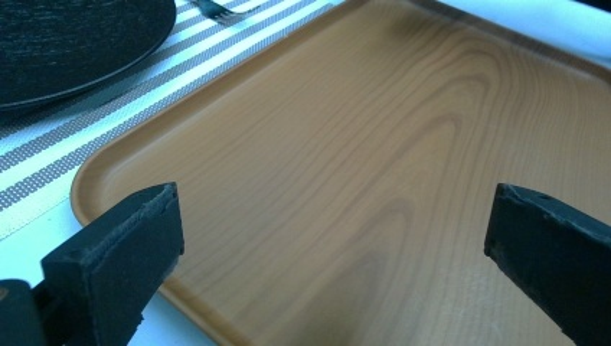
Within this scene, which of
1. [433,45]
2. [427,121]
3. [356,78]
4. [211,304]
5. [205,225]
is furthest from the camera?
[433,45]

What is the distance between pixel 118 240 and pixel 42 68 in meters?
0.20

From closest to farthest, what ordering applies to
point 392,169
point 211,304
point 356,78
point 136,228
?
point 136,228, point 211,304, point 392,169, point 356,78

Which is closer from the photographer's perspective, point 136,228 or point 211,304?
point 136,228

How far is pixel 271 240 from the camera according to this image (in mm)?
154

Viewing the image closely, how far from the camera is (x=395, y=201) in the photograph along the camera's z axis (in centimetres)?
17.8

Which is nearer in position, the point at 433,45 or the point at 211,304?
the point at 211,304

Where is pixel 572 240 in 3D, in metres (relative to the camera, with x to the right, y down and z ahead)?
(0.055, 0.014, 0.063)

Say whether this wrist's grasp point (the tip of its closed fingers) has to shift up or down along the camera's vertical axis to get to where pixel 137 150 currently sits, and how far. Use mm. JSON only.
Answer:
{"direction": "up", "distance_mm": 20}

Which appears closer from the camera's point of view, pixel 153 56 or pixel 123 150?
pixel 123 150

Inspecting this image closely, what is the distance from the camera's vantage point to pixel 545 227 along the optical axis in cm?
6.9

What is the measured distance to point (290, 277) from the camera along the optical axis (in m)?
0.14

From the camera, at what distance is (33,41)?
0.22 meters

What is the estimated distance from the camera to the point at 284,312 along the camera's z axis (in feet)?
0.44

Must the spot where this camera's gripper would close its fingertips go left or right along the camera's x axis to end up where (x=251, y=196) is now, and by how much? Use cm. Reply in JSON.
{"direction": "left", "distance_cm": 3.9}

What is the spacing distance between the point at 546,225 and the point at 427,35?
29.0 centimetres

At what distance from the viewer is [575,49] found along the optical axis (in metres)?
0.34

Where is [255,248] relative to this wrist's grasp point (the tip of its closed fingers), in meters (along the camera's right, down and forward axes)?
(-0.034, 0.029, 0.037)

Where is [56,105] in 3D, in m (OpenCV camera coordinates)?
(-0.154, -0.042, 0.191)

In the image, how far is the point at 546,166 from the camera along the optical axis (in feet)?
0.70

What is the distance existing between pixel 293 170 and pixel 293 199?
0.02 metres

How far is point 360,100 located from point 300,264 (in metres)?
0.14

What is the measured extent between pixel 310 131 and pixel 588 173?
7.74 inches

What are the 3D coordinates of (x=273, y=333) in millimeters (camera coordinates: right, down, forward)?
(-13, 66, 128)

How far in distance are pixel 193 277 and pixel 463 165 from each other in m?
0.17

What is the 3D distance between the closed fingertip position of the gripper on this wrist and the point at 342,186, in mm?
67

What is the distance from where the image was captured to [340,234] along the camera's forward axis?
16.1 cm
